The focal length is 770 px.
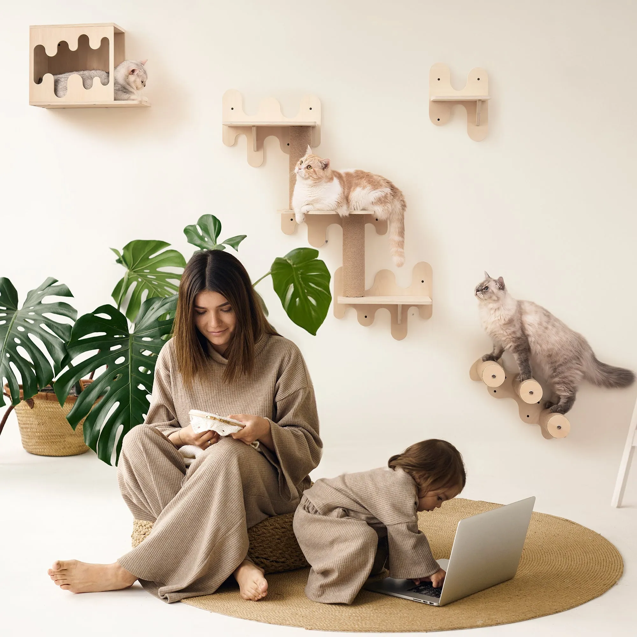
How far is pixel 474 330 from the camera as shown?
321 cm

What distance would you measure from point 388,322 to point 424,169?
2.12 ft

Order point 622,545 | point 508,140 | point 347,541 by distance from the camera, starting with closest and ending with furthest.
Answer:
point 347,541
point 622,545
point 508,140

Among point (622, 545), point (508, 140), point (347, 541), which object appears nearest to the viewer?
point (347, 541)

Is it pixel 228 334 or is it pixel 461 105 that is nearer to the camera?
pixel 228 334

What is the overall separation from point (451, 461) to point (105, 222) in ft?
6.86

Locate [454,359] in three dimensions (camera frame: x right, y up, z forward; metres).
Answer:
(0.57, -0.17, 3.23)

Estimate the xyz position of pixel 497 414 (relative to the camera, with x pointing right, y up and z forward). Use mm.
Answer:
(752, -401, 3236)

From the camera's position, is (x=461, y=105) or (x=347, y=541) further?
(x=461, y=105)

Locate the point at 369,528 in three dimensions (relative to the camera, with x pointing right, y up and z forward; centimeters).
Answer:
(12, -49, 180)

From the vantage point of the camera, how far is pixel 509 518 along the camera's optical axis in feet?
6.04

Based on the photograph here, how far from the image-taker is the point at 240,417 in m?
1.91

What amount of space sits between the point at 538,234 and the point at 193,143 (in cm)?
148

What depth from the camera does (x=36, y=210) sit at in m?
3.37

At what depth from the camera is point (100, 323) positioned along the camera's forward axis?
252cm

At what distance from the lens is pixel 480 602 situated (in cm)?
184

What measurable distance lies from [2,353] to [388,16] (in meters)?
1.98

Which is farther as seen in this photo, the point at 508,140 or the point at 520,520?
the point at 508,140

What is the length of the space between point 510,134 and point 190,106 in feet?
4.34

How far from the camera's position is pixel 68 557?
2.15 metres

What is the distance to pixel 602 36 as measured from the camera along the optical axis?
306 cm

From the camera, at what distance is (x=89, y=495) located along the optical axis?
107 inches

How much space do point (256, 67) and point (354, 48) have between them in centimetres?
41
